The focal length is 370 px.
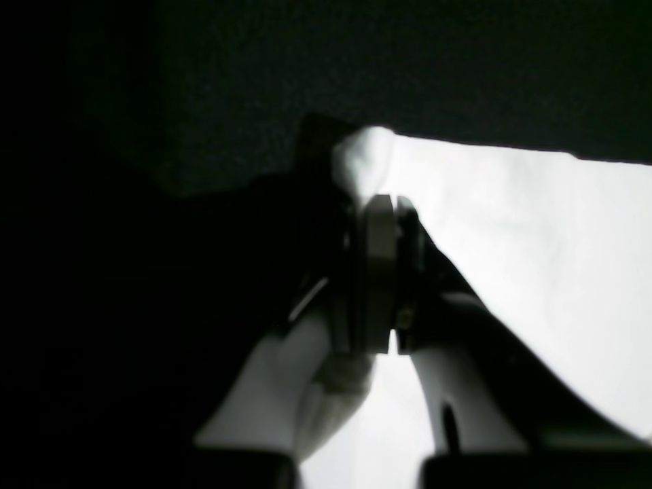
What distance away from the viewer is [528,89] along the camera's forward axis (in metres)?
0.146

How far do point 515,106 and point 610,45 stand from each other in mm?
77

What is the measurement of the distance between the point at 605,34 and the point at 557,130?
0.063 meters

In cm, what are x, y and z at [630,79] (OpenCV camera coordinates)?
(15.6, -8.5, 17.1)

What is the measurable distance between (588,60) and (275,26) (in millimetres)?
148

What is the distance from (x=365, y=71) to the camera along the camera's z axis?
0.121 meters

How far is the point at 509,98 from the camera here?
0.468 ft

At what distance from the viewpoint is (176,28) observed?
10.3 centimetres

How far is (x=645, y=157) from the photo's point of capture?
0.174 meters

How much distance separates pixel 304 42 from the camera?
4.50 inches

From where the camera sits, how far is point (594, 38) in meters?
0.160

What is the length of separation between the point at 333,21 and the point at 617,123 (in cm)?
15.1

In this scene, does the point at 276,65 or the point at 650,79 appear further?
the point at 650,79

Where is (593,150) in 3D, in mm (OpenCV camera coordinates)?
(128, -45, 161)

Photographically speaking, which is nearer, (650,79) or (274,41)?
(274,41)

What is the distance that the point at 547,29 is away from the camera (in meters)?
0.150

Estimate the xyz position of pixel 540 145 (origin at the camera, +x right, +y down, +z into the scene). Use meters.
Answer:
(0.092, -0.043, 0.148)

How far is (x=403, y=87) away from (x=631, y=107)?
138 millimetres

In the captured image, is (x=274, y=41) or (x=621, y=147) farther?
(x=621, y=147)

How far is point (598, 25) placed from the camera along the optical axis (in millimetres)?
162
